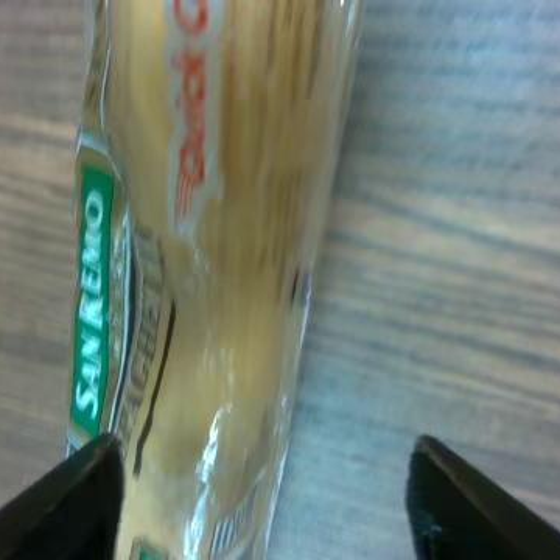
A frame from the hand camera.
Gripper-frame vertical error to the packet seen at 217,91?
up 6.4 centimetres

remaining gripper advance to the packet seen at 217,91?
2.2 centimetres

